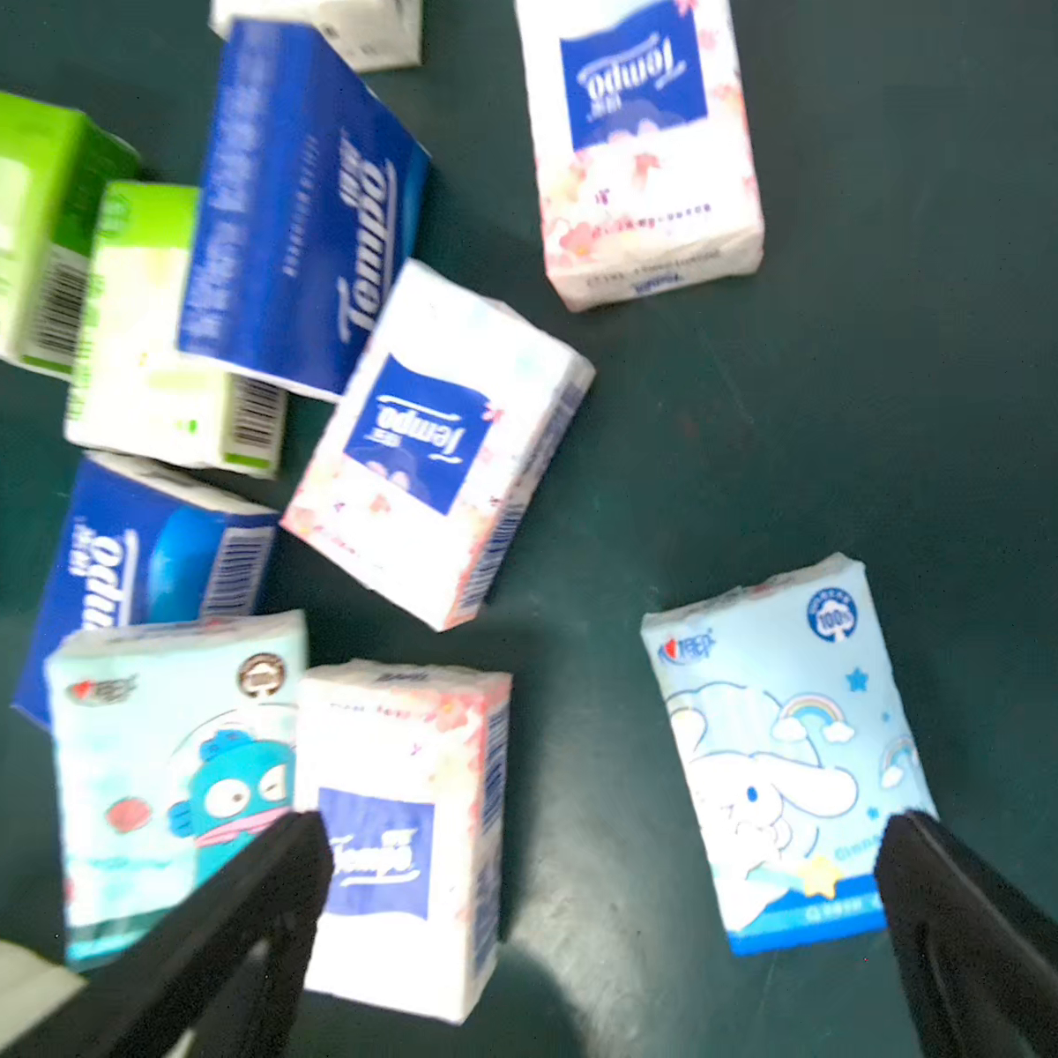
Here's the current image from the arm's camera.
is the light blue cartoon packet seen at (793, 736) thinner than 12 cm across
Yes.
Please report the distance between the lens and the light green packet seen at (17, 167).
About 18.2 cm.
Length of the straight line joining the light blue cartoon packet seen at (793, 736) and the light green packet seen at (17, 167)?
About 27.0 cm.
